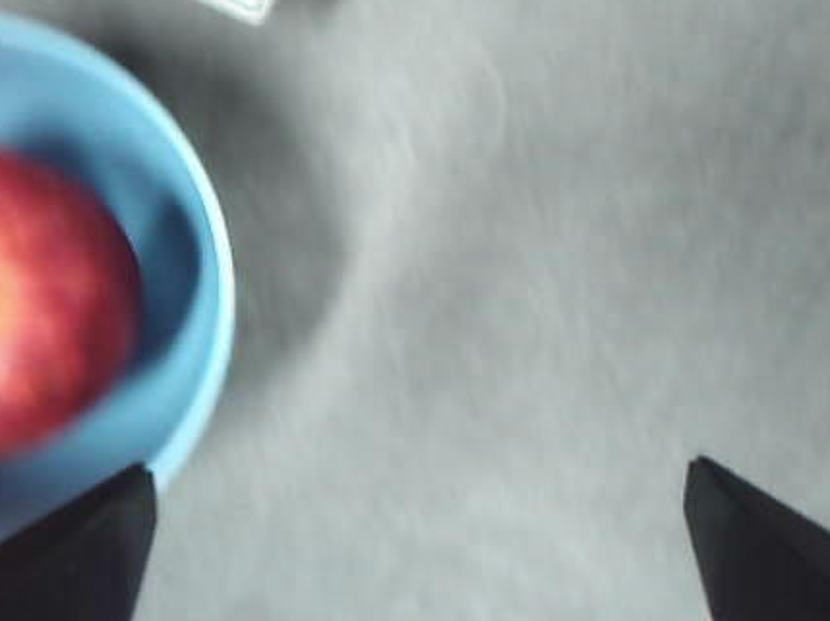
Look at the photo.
Does the TCP fall short of the bowl at (182,225) after 20 centimetres along its heading?
A: No
B: Yes
A
Is the arm lined up on the bowl at (182,225), give or take 3 centimetres?
A: No
B: Yes
A
